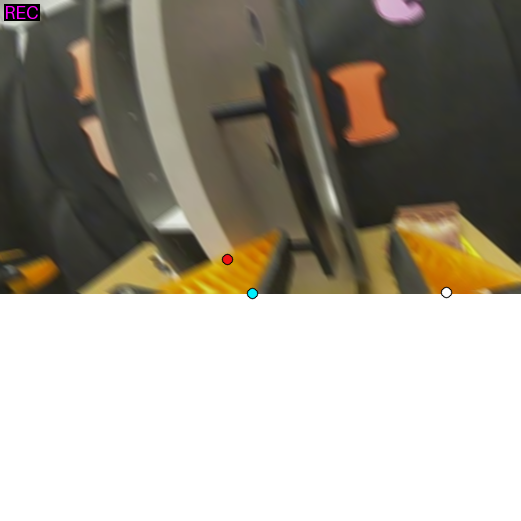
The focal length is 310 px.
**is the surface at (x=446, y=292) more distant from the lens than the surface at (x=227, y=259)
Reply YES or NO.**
NO

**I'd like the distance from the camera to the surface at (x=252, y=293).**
9.4 centimeters

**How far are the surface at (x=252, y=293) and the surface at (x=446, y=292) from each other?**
6.7 centimeters

